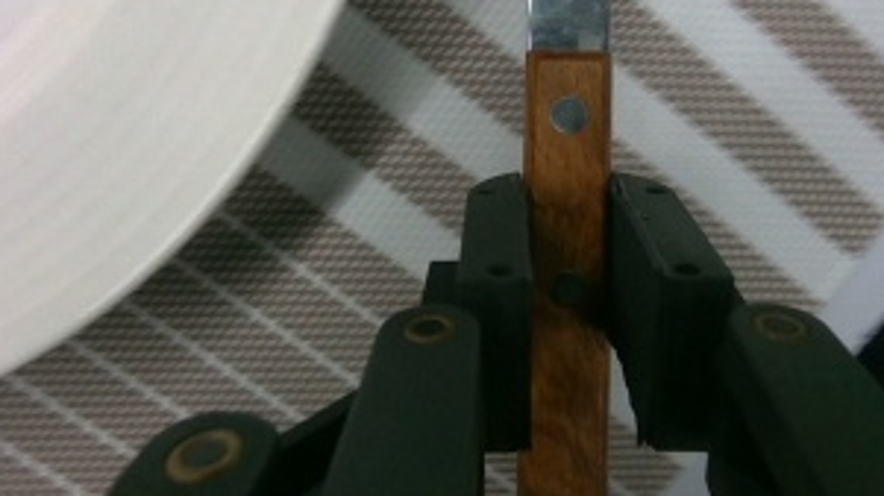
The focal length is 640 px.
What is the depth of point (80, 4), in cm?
10.6
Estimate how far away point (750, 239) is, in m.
0.131
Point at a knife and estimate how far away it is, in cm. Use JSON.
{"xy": [577, 453], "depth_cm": 9.6}
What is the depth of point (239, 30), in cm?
9.6
